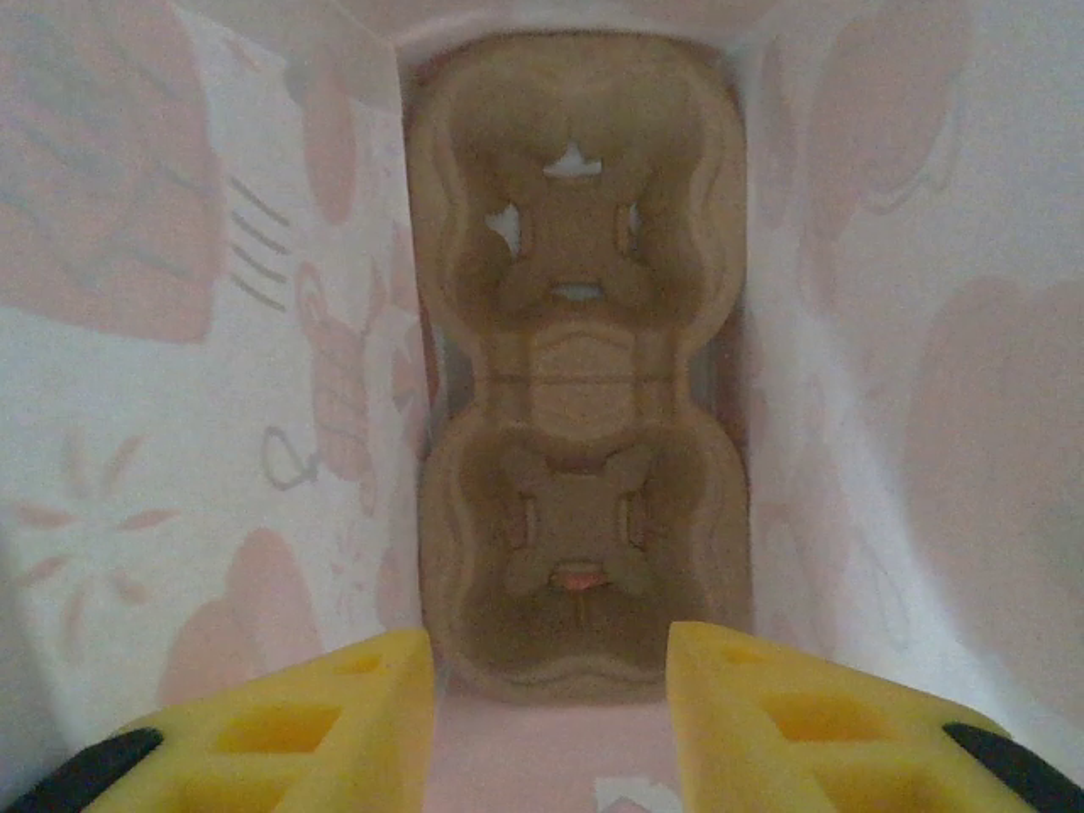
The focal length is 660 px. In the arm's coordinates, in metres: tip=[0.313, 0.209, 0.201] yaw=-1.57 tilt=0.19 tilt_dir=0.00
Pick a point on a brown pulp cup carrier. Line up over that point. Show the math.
Brown pulp cup carrier: pixel (585, 525)
Going straight down, the gripper lands at: (547, 426)
Error right in the picture ~ 0.013 m
Error up in the picture ~ -0.045 m
Picture right, in the arm's axes = (cos(yaw), sin(yaw)) = (cos(-1.57), sin(-1.57)) = (0.001, -1.000)
Picture up, in the arm's axes = (-sin(yaw), cos(yaw)) = (1.000, 0.001)
Move = error right * picture right + error up * picture up = 0.013 * (0.001, -1.000) + (-0.045) * (1.000, 0.001) = (-0.045, -0.013) m
Target = tip + move = (0.313, 0.209) + (-0.045, -0.013) = (0.268, 0.196) m
Distance to move = sqrt((-0.045)**2 + (-0.013)**2) = 0.047 m
Lined up before moving (within 0.02 m)? 0.047 >= 0.02, so no
